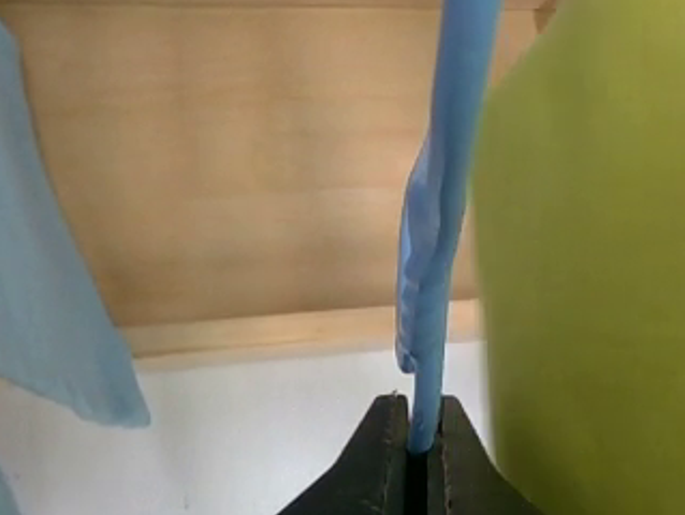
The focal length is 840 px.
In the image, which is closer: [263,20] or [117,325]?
[117,325]

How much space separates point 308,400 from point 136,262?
12.2 centimetres

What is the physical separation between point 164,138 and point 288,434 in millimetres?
185

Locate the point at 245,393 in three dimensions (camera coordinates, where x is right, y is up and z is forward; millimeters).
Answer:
(-54, -77, 473)

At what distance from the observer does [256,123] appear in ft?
1.68

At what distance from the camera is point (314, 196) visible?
1.660 feet

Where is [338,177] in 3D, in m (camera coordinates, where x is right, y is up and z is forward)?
(-0.002, 0.048, 0.512)

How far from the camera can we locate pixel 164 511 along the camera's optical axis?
44.8 cm

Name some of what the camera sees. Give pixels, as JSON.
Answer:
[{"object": "blue hanger", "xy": [456, 116]}]

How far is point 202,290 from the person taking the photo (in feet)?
1.57

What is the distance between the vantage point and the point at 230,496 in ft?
1.49

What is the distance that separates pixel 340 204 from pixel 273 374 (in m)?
0.11

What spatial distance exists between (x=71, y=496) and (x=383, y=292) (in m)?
0.20

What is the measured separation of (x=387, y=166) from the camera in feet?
1.70

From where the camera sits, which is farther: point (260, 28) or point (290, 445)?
point (260, 28)

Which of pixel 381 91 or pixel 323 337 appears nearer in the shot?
pixel 323 337

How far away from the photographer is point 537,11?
0.57m

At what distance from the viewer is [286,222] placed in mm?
498
